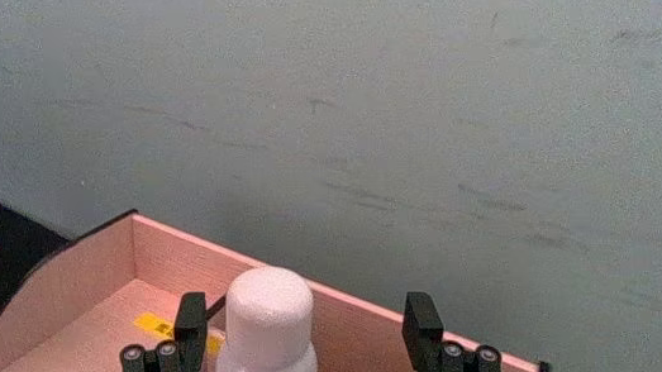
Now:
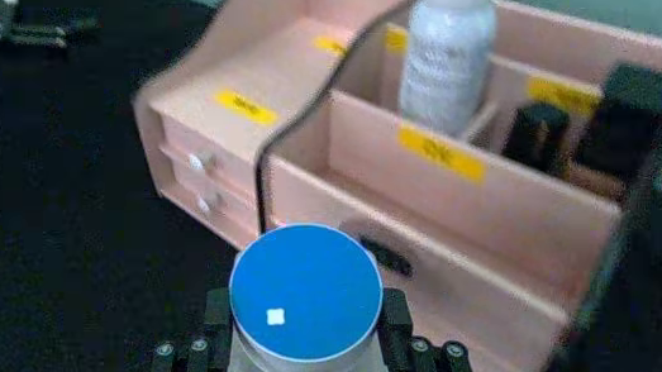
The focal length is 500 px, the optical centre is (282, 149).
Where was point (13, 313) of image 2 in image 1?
out of view
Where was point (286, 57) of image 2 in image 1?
[98, 351]
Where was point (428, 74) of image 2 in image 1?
out of view
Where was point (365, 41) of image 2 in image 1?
hidden
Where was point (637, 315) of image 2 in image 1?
out of view
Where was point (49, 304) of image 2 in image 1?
out of view
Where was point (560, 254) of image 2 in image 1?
out of view
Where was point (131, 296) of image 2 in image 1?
out of view
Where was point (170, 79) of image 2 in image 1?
out of view
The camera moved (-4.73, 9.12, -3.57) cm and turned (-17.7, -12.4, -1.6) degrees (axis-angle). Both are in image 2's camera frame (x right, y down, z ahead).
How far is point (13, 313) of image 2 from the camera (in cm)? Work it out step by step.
Same point in image 1: out of view, so can't triangulate
Estimated depth ≈ 31.5 cm
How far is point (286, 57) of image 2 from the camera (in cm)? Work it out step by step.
Same point in image 1: (98, 351)
Lens distortion: small
Corrected for the turn = (98, 351) rotated by (17.7, 12.4, 1.6) degrees = (219, 177)
Shift in y = 177 − 57 = 120 px
Pixels from centre = 177 − 149 = 28 px
Depth = (focal length × move down − pixels from centre × move ahead) ÷ shift = (500 × 9.12 − 28 × (-3.57)) ÷ 120 = (4560 − (-99.96)) ÷ 120 = 4659.96 ÷ 120 = 38.8 cm
